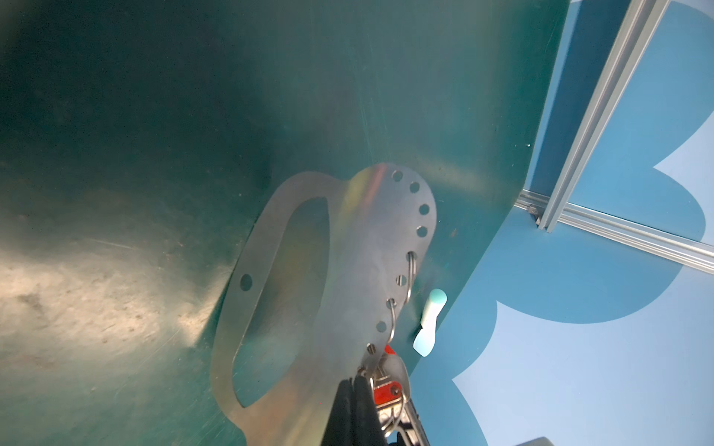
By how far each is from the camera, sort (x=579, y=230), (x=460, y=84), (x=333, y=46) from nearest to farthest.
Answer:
(x=333, y=46) → (x=460, y=84) → (x=579, y=230)

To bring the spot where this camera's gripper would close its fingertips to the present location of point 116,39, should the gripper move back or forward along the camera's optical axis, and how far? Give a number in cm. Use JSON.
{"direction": "back", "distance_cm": 2.4}

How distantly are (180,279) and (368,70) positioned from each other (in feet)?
0.45

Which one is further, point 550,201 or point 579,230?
point 579,230

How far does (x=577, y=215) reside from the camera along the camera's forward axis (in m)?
0.57

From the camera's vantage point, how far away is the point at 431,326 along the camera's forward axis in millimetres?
457

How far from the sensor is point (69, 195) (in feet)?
0.25

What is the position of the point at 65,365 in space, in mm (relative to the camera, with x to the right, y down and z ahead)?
(-106, 41, 92)

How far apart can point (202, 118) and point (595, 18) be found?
1.572 feet

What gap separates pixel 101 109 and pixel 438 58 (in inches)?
7.41

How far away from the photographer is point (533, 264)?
23.80 inches

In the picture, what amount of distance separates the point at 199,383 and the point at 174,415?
2.0 centimetres

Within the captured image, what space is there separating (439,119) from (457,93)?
0.03 meters

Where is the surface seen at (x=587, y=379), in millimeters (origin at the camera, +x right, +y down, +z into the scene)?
(484, 250, 510)

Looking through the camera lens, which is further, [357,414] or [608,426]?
[608,426]

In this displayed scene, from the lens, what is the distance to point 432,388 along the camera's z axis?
1.982 feet

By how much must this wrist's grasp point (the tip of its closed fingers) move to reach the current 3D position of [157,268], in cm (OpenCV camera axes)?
(-7.8, -4.3, 0.7)

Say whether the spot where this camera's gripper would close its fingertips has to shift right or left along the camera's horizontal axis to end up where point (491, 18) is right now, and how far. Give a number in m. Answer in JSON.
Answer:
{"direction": "right", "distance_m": 0.112}

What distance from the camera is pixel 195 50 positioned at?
0.08 meters

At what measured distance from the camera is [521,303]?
59.1 centimetres

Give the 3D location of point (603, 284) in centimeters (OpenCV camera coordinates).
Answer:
(55.2, 7.4, 54.7)

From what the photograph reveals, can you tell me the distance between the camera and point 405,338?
419mm

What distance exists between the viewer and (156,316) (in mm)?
109

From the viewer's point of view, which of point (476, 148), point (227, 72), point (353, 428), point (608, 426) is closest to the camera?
point (353, 428)

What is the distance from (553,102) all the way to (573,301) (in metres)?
0.40

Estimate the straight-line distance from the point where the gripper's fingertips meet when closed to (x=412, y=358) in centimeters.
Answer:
47.9

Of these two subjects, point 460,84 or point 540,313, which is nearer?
point 460,84
